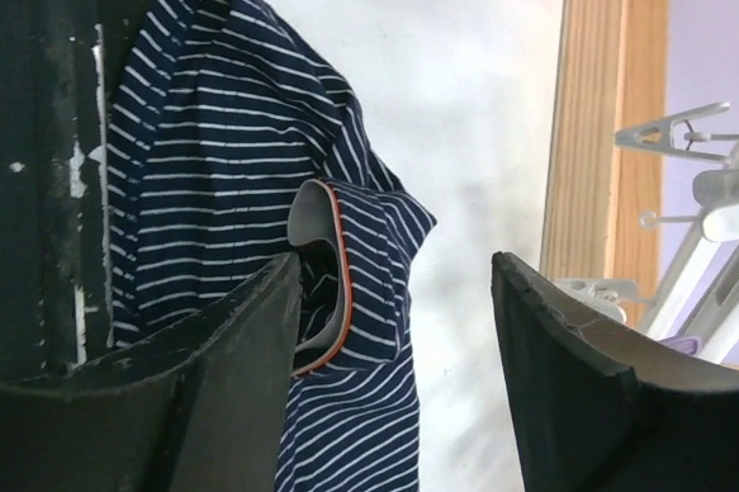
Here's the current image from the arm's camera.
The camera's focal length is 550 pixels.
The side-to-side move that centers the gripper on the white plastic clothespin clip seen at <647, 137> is 13 cm to the right.
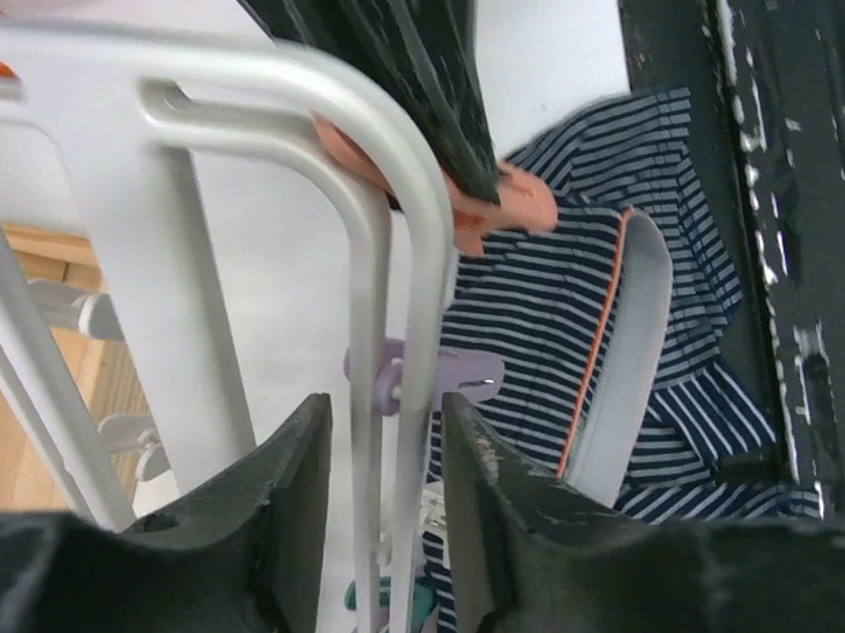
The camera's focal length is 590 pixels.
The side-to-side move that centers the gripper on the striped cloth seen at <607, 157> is 11 cm to the right.
